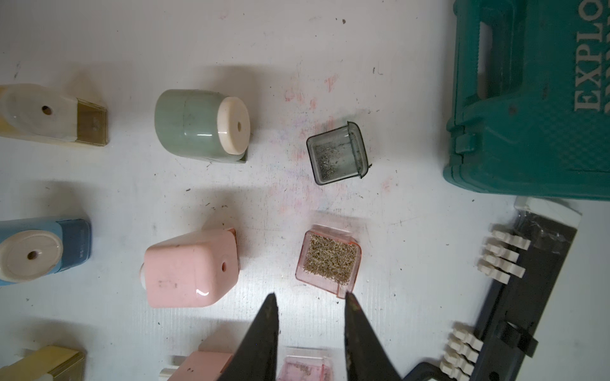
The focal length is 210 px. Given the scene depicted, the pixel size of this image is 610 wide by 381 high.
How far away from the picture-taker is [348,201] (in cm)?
25.3

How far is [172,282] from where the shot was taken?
0.607 feet

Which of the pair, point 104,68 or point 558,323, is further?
point 104,68

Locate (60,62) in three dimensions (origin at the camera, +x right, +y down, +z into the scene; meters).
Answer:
(-0.332, -0.157, 0.287)

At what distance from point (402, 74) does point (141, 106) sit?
12.87 inches

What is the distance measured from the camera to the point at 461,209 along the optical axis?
0.237 metres

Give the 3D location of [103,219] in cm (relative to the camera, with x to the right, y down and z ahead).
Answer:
(-26.5, 3.8, 27.7)

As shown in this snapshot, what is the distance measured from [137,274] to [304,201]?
0.760 ft

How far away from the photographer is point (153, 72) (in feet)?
0.906

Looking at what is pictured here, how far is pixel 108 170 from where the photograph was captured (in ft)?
0.912

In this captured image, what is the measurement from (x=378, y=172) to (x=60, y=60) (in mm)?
441

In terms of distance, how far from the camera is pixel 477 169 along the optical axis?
0.183 m

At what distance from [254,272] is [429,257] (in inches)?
8.08

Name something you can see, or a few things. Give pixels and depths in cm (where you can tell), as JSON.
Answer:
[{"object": "rounded sage-green pencil sharpener", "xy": [199, 125], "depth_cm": 17.9}, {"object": "pink sharpener", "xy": [191, 268], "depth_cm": 18.3}, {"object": "small smoke-grey transparent plastic tray", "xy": [337, 157]}]

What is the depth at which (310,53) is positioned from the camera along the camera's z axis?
26.1 cm

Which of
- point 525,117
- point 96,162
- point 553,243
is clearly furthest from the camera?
point 96,162

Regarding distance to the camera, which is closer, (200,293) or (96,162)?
(200,293)

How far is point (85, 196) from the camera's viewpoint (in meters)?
0.279
